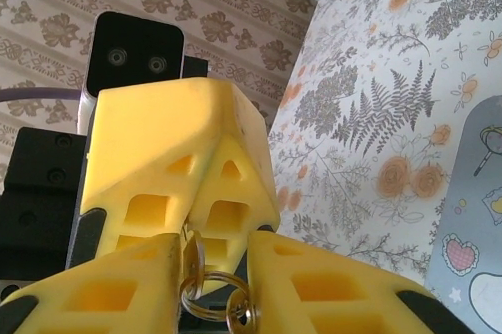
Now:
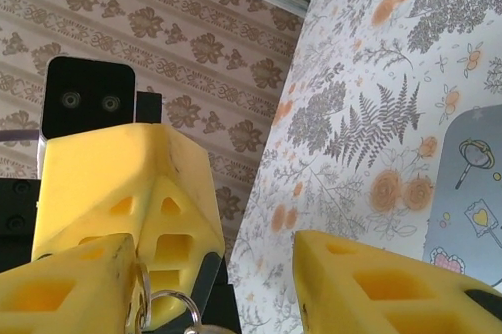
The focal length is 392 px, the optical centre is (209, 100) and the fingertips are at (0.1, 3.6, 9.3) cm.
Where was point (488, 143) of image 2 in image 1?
out of view
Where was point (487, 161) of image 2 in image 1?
out of view
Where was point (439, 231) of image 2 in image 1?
[453, 217]
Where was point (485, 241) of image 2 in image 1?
out of view
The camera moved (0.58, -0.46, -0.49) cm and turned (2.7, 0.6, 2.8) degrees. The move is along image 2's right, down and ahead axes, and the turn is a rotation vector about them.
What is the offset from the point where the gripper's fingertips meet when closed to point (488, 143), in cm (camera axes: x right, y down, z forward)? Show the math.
In image 1: out of view, so can't triangulate
Estimated depth: about 17.8 cm
Right of the camera = (x - centre x) * depth / focal length = (488 - 209) * 17.8 / 392 = 12.7 cm
Down from the camera = (y - centre y) * depth / focal length = (143 - 100) * 17.8 / 392 = 2.0 cm
Offset = (right, down, depth) - fingertips = (12.7, 2.0, 17.8) - (0.1, 3.6, 9.3) = (12.6, -1.6, 8.5) cm
Is that point where the fingertips would close? no
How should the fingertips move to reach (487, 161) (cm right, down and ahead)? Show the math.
In image 1: out of view, so can't triangulate
Estimated depth: about 17.6 cm
Right of the camera: about 12.7 cm
Down from the camera: about 2.8 cm
Offset = (right, down, depth) - fingertips = (12.7, 2.8, 17.6) - (0.1, 3.6, 9.3) = (12.6, -0.8, 8.3) cm
Is that point where the fingertips would close? no
